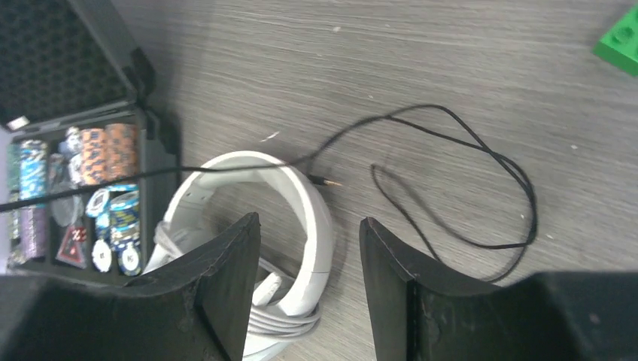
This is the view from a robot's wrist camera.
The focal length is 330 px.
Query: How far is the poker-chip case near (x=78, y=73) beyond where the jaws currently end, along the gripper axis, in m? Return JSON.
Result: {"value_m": 0.274}
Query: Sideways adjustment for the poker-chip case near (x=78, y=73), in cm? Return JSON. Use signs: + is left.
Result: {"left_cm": 28.3}
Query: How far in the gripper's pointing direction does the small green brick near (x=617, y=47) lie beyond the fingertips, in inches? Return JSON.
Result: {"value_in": 4.4}
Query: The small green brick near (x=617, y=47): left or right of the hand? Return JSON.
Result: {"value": "right"}
